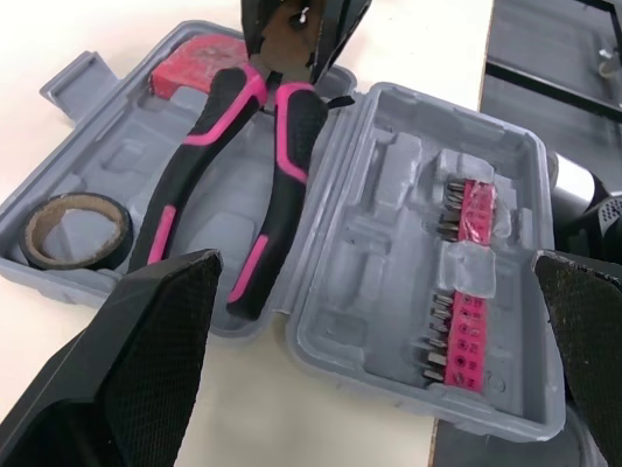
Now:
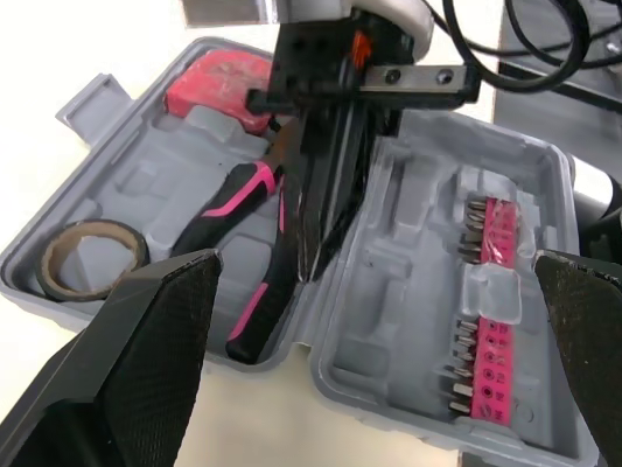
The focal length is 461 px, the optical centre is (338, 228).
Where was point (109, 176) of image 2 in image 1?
[93, 153]
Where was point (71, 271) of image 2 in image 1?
[55, 241]
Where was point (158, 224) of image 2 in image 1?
[141, 198]
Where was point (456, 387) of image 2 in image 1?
[431, 356]
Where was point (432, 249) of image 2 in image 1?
[411, 227]
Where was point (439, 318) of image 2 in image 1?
[416, 292]
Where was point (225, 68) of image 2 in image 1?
[211, 51]
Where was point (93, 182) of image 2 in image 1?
[78, 158]
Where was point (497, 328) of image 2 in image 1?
[472, 302]
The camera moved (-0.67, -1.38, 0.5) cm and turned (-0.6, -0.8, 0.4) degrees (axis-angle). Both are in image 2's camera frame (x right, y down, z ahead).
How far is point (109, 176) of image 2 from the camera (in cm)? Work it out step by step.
Same point in image 1: (93, 153)
Lens distortion: small
Corrected for the turn = (93, 153) rotated by (0.6, 0.8, -0.4) degrees = (100, 150)
Parallax in y = 150 - 176 = -26 px
Pixels from centre = 150 - 228 = -78 px
Depth = (focal length * move down - pixels from centre * move ahead) / parallax = (461 * (-1.38) - (-78) * 0.5) / (-26) = (-636.18 - (-39)) / (-26) = -597.18 / (-26) = 23.0 cm
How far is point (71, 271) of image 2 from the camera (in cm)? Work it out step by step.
Same point in image 1: (55, 241)
Lens distortion: small
Corrected for the turn = (55, 241) rotated by (0.6, 0.8, -0.4) degrees = (64, 238)
Parallax in y = 238 - 271 = -33 px
Pixels from centre = 238 - 228 = 10 px
Depth = (focal length * move down - pixels from centre * move ahead) / parallax = (461 * (-1.38) - 10 * 0.5) / (-33) = (-636.18 - 5) / (-33) = -641.18 / (-33) = 19.4 cm
